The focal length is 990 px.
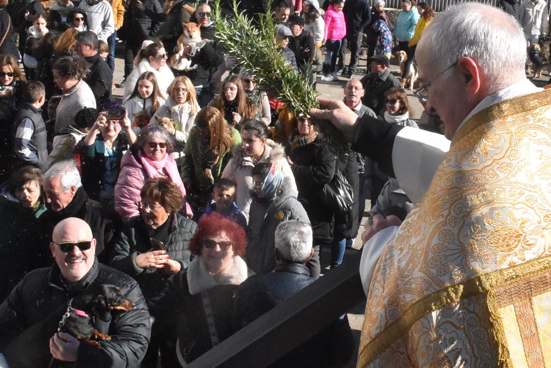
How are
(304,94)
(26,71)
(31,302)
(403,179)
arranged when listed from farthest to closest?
(26,71)
(31,302)
(304,94)
(403,179)

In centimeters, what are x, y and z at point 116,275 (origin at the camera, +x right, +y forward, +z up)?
(-77, 496, -45)

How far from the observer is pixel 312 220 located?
7098 mm

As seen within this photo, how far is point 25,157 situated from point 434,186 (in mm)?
6350

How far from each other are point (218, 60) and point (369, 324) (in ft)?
25.5

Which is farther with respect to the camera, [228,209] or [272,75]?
[228,209]

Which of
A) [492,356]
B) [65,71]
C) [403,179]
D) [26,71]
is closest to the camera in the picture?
[492,356]

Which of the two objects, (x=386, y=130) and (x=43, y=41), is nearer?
(x=386, y=130)

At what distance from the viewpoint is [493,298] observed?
65.0 inches

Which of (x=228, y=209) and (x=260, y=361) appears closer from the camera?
(x=260, y=361)

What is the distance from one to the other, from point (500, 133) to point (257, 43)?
2.03 meters

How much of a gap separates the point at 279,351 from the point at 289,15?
38.1 feet

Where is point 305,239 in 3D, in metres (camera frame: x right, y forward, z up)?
(0.14, 4.78, -0.27)

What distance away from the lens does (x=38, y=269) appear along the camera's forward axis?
17.5 feet

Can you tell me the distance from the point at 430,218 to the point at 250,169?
460 centimetres

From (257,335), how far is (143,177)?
485 centimetres

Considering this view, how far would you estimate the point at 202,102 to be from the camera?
9.23m

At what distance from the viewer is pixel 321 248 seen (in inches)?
290

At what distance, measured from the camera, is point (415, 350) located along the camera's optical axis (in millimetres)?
1681

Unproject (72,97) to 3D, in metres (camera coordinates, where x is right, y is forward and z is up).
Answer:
(-1.64, 8.31, 0.71)

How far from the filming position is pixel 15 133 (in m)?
7.86

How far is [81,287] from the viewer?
193 inches

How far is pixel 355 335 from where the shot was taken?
22.3 ft
